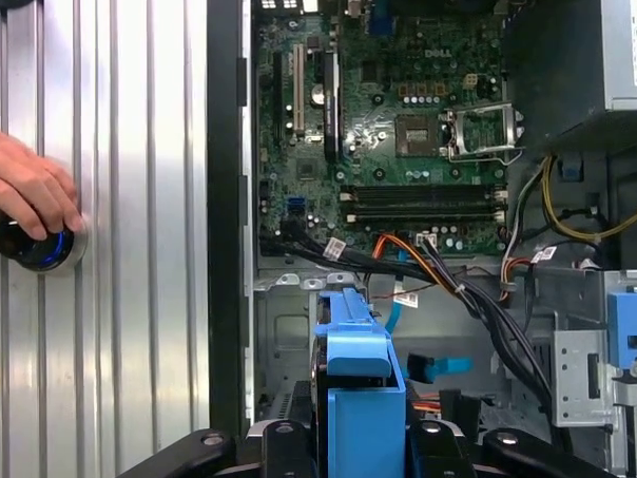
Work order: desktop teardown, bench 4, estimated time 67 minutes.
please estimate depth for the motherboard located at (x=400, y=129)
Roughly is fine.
Around 41 cm
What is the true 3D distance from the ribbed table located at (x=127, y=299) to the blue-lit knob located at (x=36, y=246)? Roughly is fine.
Around 10 cm
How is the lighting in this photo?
Bright and fairly even
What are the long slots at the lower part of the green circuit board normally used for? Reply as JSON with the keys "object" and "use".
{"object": "memory slots", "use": "holding RAM modules"}
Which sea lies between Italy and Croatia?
The Adriatic Sea
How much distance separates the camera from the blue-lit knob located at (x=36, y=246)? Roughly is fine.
Around 39 cm
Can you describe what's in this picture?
A robot gripper with blue parts holds something over an open desktop computer case with a green circuit board and cables, while a person's hand rests on a dark round device on a ribbed metal surface to the left.
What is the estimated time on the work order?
The estimated time is 67 minutes.
